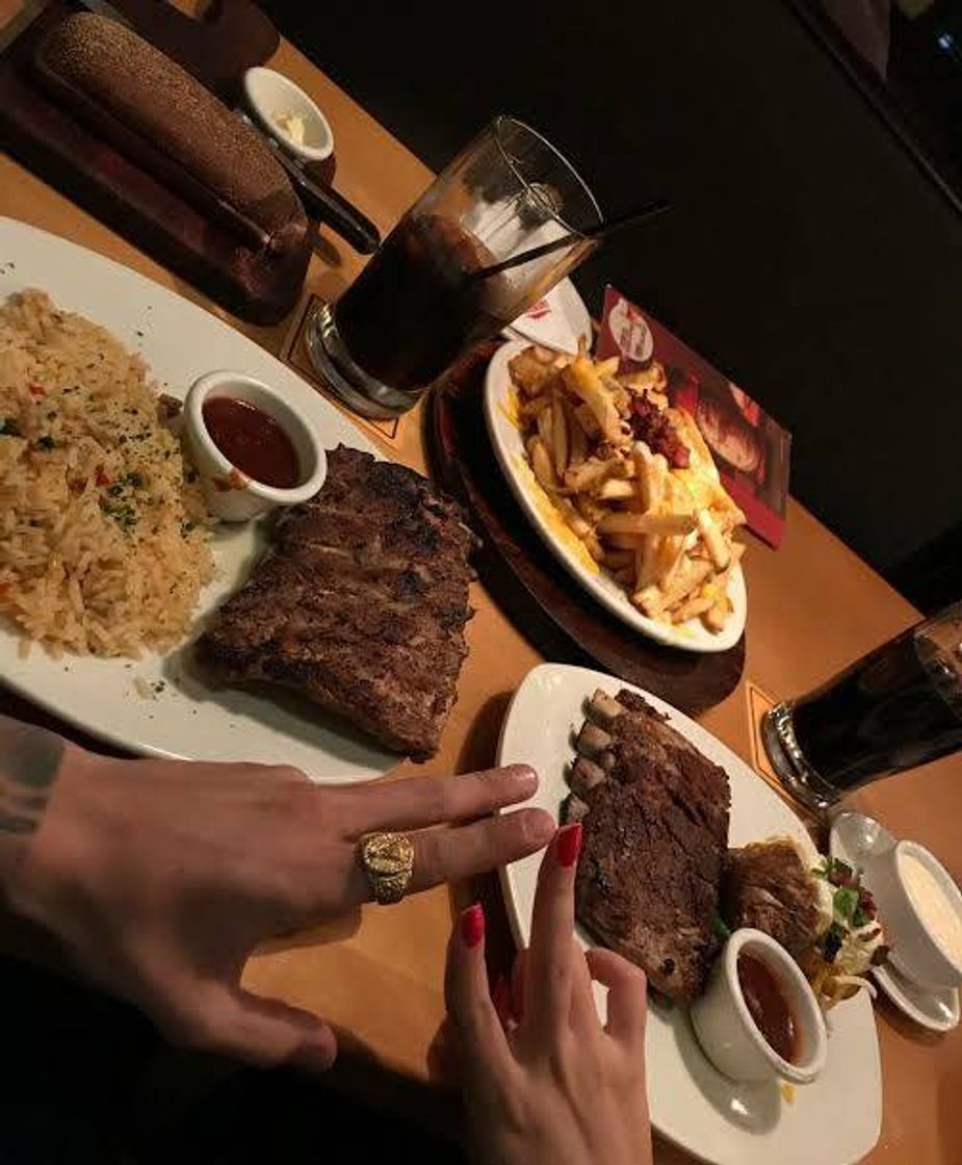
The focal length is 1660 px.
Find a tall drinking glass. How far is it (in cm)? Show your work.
Position in the image: (450, 268)
Opposite edges: (337, 391), (561, 154)
Size in pixels = √((561 − 337)² + (391 − 154)²) = 326 px
Actual size ≈ 16.6 cm
Depth = focal length × actual size ÷ size in pixels = 1660 × 16.6 ÷ 326 = 84.5 cm
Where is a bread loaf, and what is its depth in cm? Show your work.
Position in the image: (172, 122)
Opposite edges: (52, 28), (304, 231)
Size in pixels = √((304 − 52)² + (231 − 28)²) = 324 px
Actual size ≈ 16.0 cm
Depth = focal length × actual size ÷ size in pixels = 1660 × 16.0 ÷ 324 = 82.0 cm
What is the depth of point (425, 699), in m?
0.728
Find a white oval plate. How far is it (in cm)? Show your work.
Position in the image: (571, 543)
Opposite edges: (485, 378), (697, 650)
Size in pixels = √((697 − 485)² + (650 − 378)²) = 345 px
Actual size ≈ 18.9 cm
Depth = focal length × actual size ÷ size in pixels = 1660 × 18.9 ÷ 345 = 90.9 cm
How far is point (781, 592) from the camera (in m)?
1.135
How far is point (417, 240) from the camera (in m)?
0.835
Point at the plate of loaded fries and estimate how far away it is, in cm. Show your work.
Position in the image: (620, 492)
Opposite edges: (508, 342), (734, 643)
Size in pixels = √((734 − 508)² + (643 − 342)²) = 376 px
Actual size ≈ 20.9 cm
Depth = focal length × actual size ÷ size in pixels = 1660 × 20.9 ÷ 376 = 92.3 cm
